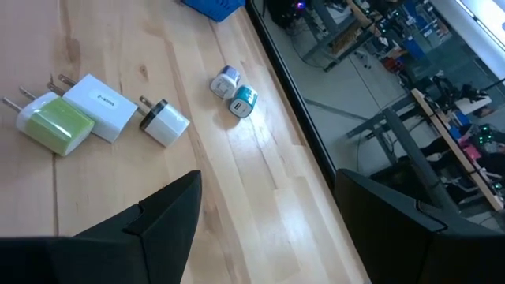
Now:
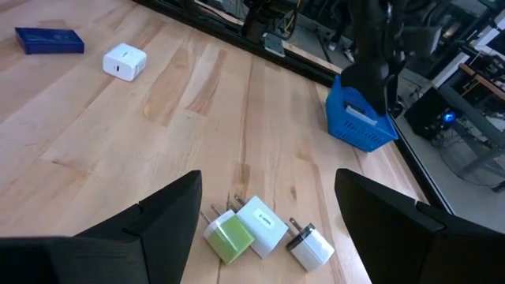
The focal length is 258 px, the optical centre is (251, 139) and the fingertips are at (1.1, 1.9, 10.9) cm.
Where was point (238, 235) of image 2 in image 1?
[69, 121]
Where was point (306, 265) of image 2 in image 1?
[162, 141]
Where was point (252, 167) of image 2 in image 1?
[83, 43]
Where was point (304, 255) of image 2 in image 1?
[159, 132]
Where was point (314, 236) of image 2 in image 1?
[167, 110]
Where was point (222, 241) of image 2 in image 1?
[47, 130]
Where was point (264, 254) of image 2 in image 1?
[113, 138]
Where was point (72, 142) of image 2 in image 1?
out of view
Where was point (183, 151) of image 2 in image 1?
out of view
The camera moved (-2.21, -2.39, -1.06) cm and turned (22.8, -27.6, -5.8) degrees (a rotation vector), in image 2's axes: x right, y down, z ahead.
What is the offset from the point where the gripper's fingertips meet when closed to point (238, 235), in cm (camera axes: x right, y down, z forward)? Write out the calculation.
Match in image 1: (69, 121)
Lens distortion: small
Corrected for the turn = (69, 121) rotated by (-22.8, 27.6, 5.8) degrees = (211, 212)
Shift in x = 211 - 238 = -27 px
Pixels from centre = 211 - 251 = -40 px
Depth = (focal length × move right - pixels from centre × move ahead) / shift = (258 × (-2.21) - (-40) × (-1.06)) / (-27) = (-570.18 - 42.4) / (-27) = -612.58 / (-27) = 22.7 cm
Right of the camera = (x - centre x) × depth / focal length = (238 - 251) × 22.7 / 258 = -1.1 cm
Down from the camera = (y - centre y) × depth / focal length = (235 - 139) × 22.7 / 258 = 8.4 cm
Offset = (right, down, depth) - fingertips = (-1.1, 8.4, 22.7) - (1.1, 1.9, 10.9) = (-2.2, 6.5, 11.8) cm
Between the fingers? no
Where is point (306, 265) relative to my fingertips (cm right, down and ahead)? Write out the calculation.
Match in image 1: (162, 141)
Lens distortion: small
Corrected for the turn = (162, 141) rotated by (-22.8, 27.6, 5.8) degrees = (284, 246)
Shift in x = 284 - 306 = -22 px
Pixels from centre = 284 - 251 = 33 px
Depth = (focal length × move right - pixels from centre × move ahead) / shift = (258 × (-2.21) - 33 × (-1.06)) / (-22) = (-570.18 - (-34.98)) / (-22) = -535.2 / (-22) = 24.3 cm
Right of the camera ≈ 5.3 cm
Down from the camera ≈ 12.0 cm
Offset = (right, down, depth) - fingertips = (5.3, 12.0, 24.3) - (1.1, 1.9, 10.9) = (4.2, 10.1, 13.4) cm
Between the fingers? no
